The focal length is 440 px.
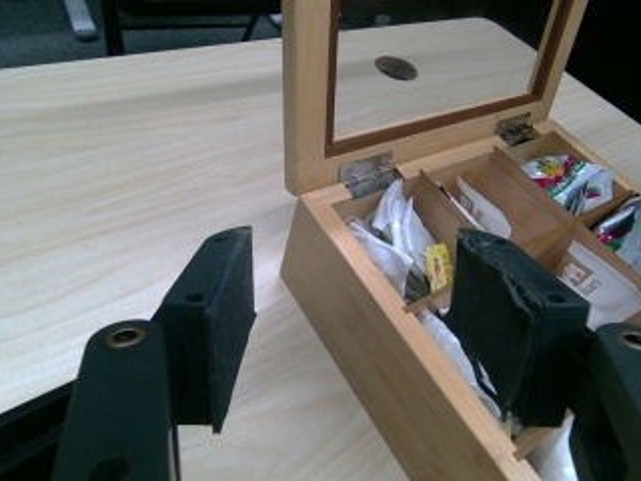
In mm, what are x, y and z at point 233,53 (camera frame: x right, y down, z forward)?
(-88, -189, 438)

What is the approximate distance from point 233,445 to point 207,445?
0.013 meters

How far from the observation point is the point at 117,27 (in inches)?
38.85

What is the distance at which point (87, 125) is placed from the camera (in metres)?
0.332

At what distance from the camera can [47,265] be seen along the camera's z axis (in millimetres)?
253

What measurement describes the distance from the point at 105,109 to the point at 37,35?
4.737ft

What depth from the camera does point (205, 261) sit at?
3.43 inches

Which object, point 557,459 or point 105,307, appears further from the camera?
point 105,307

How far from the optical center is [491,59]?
0.279 meters

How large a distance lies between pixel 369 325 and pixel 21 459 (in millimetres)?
162

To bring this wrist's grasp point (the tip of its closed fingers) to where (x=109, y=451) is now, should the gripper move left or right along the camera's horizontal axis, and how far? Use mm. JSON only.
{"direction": "left", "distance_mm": 33}

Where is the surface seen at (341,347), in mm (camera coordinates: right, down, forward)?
(12, 59, 241)

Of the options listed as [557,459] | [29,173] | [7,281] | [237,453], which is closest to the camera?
[557,459]

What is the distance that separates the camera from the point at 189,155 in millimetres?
334

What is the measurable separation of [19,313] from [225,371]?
8.34 inches

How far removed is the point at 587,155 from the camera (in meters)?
0.310

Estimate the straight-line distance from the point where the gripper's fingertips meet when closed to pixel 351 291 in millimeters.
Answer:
100

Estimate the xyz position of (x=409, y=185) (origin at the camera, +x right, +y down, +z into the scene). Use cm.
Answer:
(5.2, -3.2, 25.6)

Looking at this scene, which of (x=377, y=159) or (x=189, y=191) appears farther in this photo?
(x=189, y=191)

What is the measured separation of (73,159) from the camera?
30.7 cm

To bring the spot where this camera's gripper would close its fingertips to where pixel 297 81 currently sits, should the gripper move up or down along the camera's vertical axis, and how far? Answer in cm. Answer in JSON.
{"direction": "up", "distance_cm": 7.9}

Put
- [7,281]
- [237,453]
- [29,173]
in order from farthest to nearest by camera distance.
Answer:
1. [29,173]
2. [7,281]
3. [237,453]

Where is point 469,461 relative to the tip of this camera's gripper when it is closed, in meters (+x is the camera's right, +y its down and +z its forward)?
(0.051, 0.082, 0.061)

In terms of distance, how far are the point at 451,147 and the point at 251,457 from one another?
21.6 centimetres

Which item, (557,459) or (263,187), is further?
(263,187)

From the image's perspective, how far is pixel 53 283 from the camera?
24.7 cm

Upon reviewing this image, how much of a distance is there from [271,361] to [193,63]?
0.999ft
